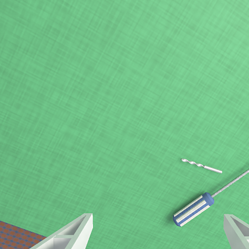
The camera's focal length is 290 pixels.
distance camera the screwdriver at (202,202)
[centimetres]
around 40.0 centimetres
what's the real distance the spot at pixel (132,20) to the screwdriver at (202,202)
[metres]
around 0.261 metres
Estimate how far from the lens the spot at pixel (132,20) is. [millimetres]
around 330 millimetres
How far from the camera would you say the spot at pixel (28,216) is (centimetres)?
around 41.9 centimetres
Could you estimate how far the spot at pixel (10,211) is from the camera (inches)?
around 16.3 inches
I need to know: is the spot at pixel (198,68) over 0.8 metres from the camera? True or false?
false
